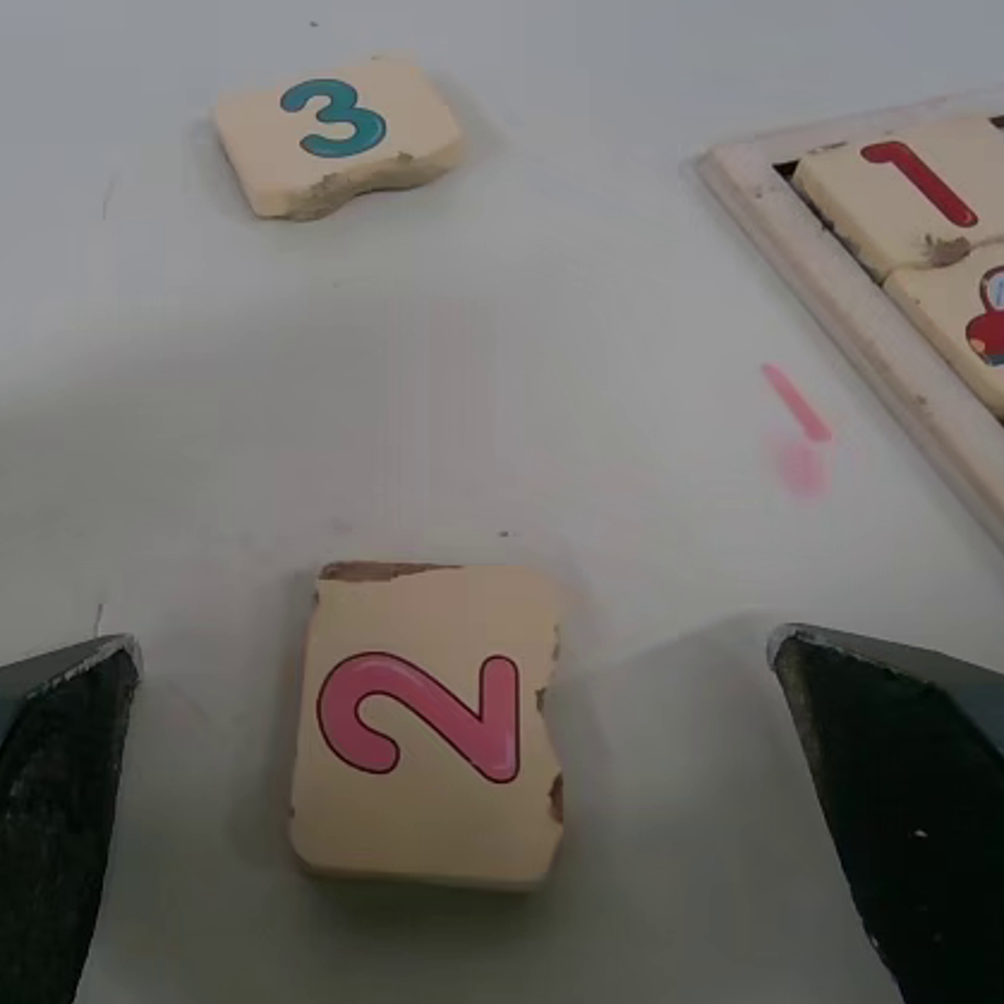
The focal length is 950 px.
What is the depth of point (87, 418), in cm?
12.4
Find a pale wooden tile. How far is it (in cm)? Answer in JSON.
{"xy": [427, 779], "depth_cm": 9.6}
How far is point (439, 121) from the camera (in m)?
0.15
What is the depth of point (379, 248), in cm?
14.2
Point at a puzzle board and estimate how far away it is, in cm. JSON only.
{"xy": [986, 398], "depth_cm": 12.5}
